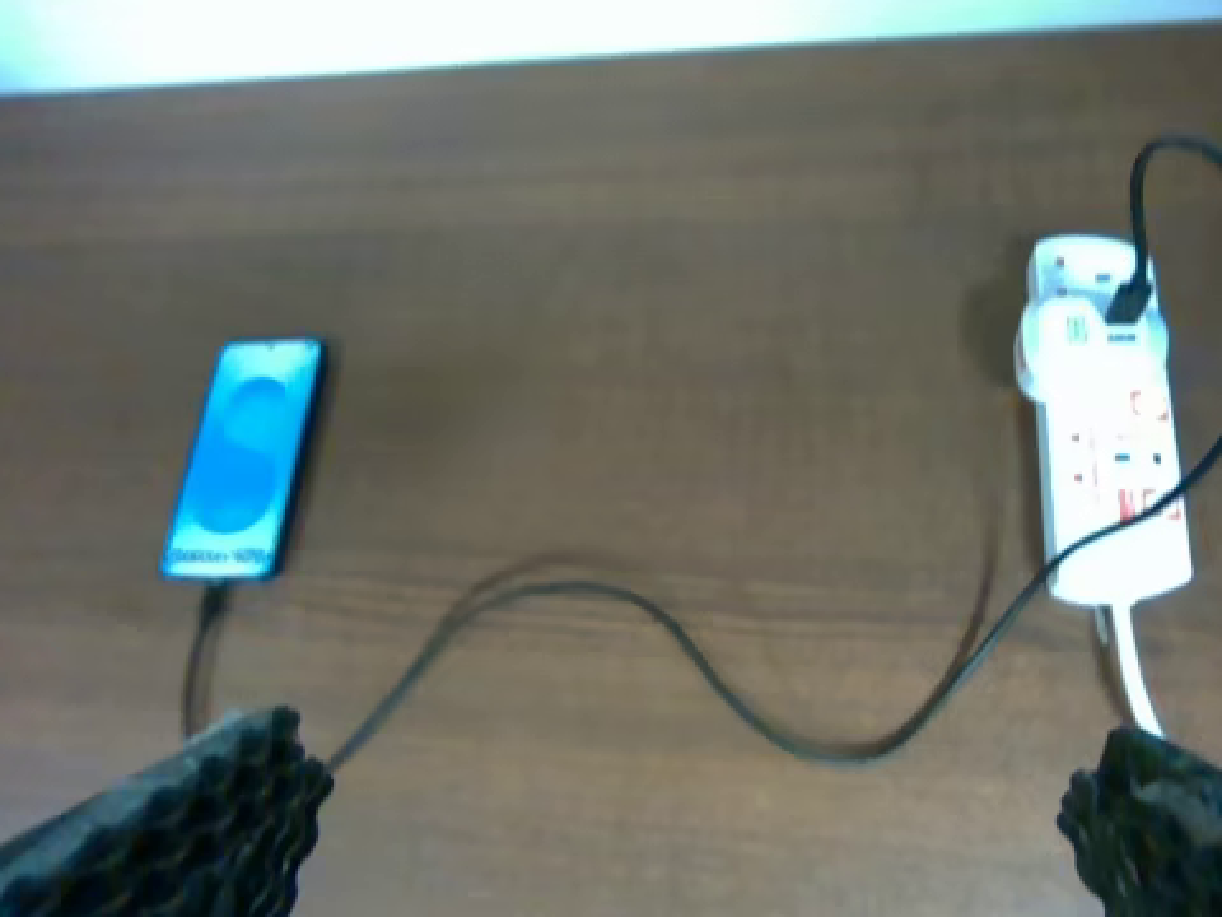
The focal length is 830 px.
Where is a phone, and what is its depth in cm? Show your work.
Position in the image: (230, 526)
Endpoints: (217, 579), (270, 340)
Span in pixels = √((270 − 217)² + (579 − 340)²) = 245 px
Physical span ≈ 15.8 cm
Depth = focal length × physical span ÷ span in pixels = 830 × 15.8 ÷ 245 = 53.5 cm
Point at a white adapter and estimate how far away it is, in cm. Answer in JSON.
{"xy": [1088, 360], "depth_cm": 41.3}
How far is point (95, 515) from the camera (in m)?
0.518
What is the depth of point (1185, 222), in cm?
50.4
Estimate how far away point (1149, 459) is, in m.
0.423
